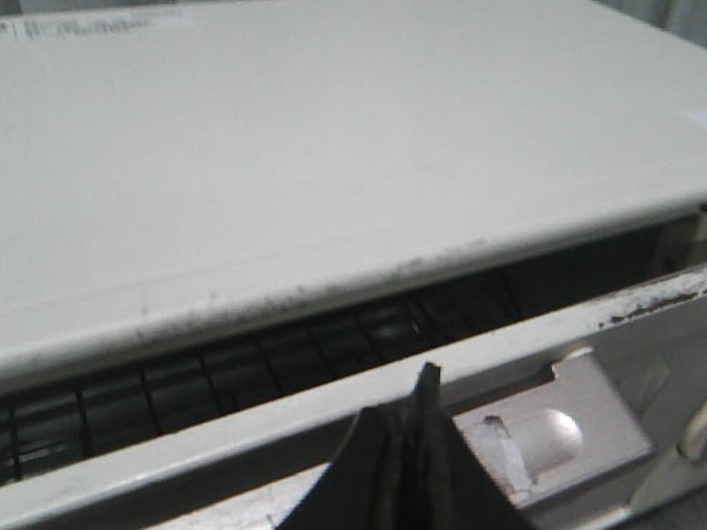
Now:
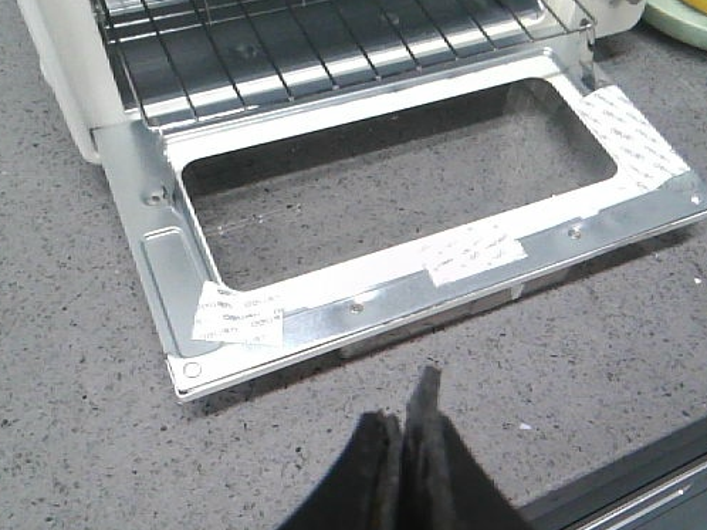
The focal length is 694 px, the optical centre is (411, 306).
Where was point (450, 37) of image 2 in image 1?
out of view
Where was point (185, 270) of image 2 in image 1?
out of view
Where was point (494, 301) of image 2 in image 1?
out of view
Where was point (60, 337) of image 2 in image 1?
out of view
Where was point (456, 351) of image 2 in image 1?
out of view
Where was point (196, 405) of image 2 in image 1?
out of view
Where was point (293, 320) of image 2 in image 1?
out of view
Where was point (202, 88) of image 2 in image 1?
out of view
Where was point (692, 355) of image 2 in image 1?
out of view
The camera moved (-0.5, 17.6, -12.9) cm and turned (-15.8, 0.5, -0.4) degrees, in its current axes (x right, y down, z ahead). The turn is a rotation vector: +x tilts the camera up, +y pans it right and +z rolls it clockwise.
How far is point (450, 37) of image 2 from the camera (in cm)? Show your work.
Match in image 1: out of view, so can't triangulate
Depth ≈ 42.8 cm
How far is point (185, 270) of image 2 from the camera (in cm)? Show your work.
Match in image 1: out of view, so can't triangulate
Depth ≈ 31.8 cm
